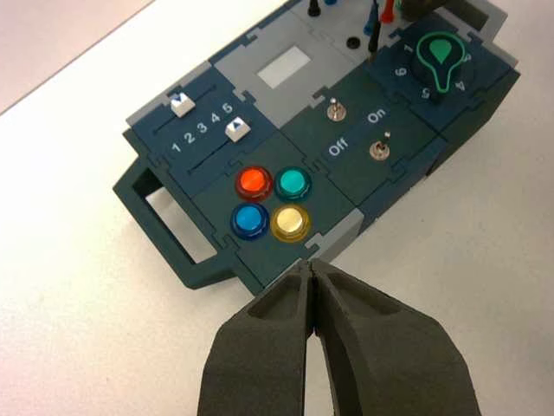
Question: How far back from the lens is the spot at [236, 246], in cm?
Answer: 30.9

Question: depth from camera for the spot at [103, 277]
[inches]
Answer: 15.8

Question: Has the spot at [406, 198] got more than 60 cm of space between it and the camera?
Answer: No.

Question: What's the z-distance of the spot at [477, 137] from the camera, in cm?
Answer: 41.1

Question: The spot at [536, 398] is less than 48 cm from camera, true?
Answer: Yes.

